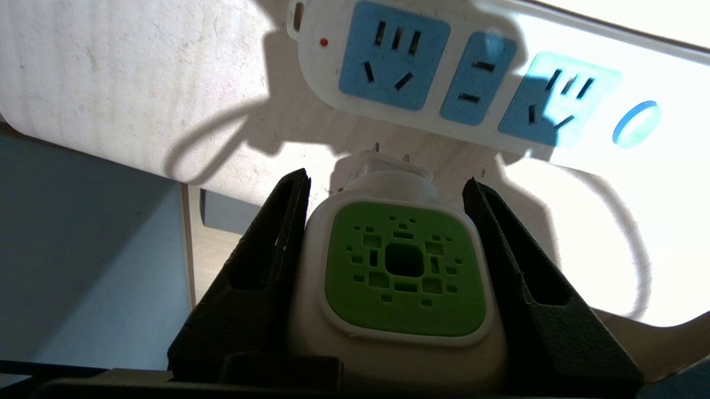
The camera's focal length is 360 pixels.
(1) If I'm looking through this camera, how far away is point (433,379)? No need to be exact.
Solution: roughly 69 mm
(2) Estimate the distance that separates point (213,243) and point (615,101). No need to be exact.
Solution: roughly 1508 mm
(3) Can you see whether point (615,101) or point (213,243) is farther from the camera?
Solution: point (213,243)
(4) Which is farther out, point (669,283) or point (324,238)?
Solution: point (669,283)
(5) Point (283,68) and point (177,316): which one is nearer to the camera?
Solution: point (283,68)
